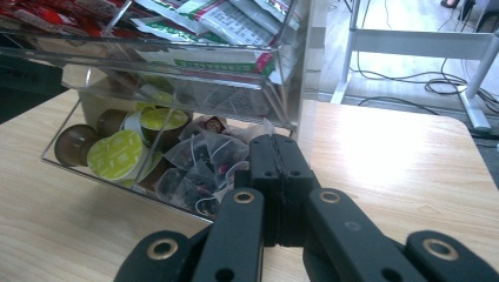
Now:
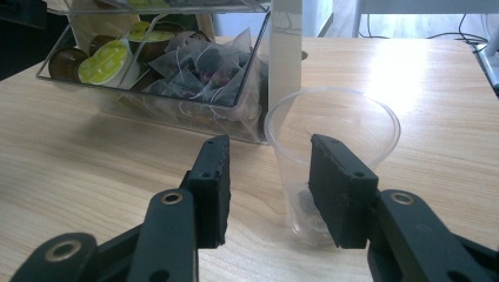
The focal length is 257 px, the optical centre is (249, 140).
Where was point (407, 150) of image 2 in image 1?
hidden
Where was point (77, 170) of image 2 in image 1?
[78, 264]
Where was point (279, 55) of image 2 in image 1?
hidden
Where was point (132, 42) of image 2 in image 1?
[145, 129]
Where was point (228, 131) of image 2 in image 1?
hidden
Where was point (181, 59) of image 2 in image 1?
[195, 146]
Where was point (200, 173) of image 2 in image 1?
on the gripper
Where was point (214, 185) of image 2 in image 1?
on the gripper
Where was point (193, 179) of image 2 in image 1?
on the gripper
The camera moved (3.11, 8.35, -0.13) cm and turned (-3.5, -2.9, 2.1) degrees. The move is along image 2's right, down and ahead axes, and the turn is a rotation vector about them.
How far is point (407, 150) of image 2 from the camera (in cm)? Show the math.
Match in image 1: hidden, so can't triangulate
Depth: about 23.9 cm
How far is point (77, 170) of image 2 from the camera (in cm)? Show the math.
Match in image 1: (78, 264)
Lens distortion: small
Corrected for the turn = (78, 264) rotated by (3.5, 2.9, -2.1) degrees = (104, 247)
Disparity in y = 247 - 170 = 77 px
Pixels from centre = 247 - 140 = 107 px
Depth = (focal length * move down - pixels from centre * move ahead) / disparity = (257 * 8.35 - 107 * (-0.13)) / 77 = (2145.95 - (-13.91)) / 77 = 2159.86 / 77 = 28.1 cm
